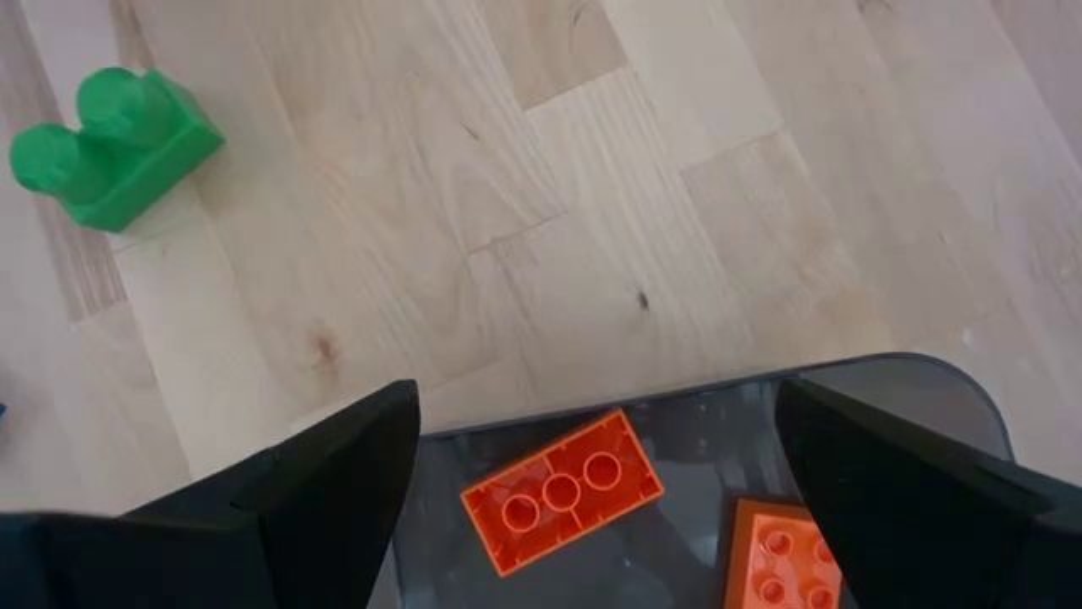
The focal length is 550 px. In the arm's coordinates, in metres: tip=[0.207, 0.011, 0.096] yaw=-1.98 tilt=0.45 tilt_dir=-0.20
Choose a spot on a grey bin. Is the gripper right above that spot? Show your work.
Grey bin: pixel (915, 393)
Where the gripper would land: (596, 377)
Offset right in the picture ≈ 0.119 m
Offset up in the picture ≈ -0.005 m
Picture right, in the arm's axes = (cos(yaw), sin(yaw)) = (cos(-1.98), sin(-1.98)) = (-0.398, -0.917)
Picture up, in the arm's axes = (-sin(yaw), cos(yaw)) = (0.917, -0.398)
Move = offset right × picture right + offset up × picture up = 0.119 × (-0.398, -0.917) + (-0.005) × (0.917, -0.398) = (-0.052, -0.107) m
Goal = tip + move = (0.207, 0.011) + (-0.052, -0.107) = (0.155, -0.096) m
Distance to move = √((-0.052)² + (-0.107)²) = 0.119 m
Lined up (within 0.02 m)? 0.119 ≥ 0.02, so no
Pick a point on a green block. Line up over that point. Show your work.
Green block: pixel (112, 144)
Where the gripper would land: (596, 377)
Offset right in the picture ≈ -0.182 m
Offset up in the picture ≈ 0.086 m
Picture right, in the arm's axes = (cos(yaw), sin(yaw)) = (cos(-1.98), sin(-1.98)) = (-0.398, -0.917)
Picture up, in the arm's axes = (-sin(yaw), cos(yaw)) = (0.917, -0.398)
Move = offset right × picture right + offset up × picture up = -0.182 × (-0.398, -0.917) + 0.086 × (0.917, -0.398) = (0.151, 0.133) m
Goal = tip + move = (0.207, 0.011) + (0.151, 0.133) = (0.358, 0.144) m
Distance to move = √(0.151² + 0.133²) = 0.201 m
Lined up before the move (within 0.02 m)? 0.201 ≥ 0.02, so no
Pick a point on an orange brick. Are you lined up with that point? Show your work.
Orange brick: pixel (562, 491)
Where the gripper would land: (596, 377)
Offset right in the picture ≈ -0.012 m
Offset up in the picture ≈ -0.038 m
Picture right, in the arm's axes = (cos(yaw), sin(yaw)) = (cos(-1.98), sin(-1.98)) = (-0.398, -0.917)
Picture up, in the arm's axes = (-sin(yaw), cos(yaw)) = (0.917, -0.398)
Move = offset right × picture right + offset up × picture up = -0.012 × (-0.398, -0.917) + (-0.038) × (0.917, -0.398) = (-0.030, 0.026) m
Goal = tip + move = (0.207, 0.011) + (-0.030, 0.026) = (0.177, 0.037) m
Distance to move = √((-0.030)² + 0.026²) = 0.040 m
Lined up (within 0.02 m)? 0.040 ≥ 0.02, so no
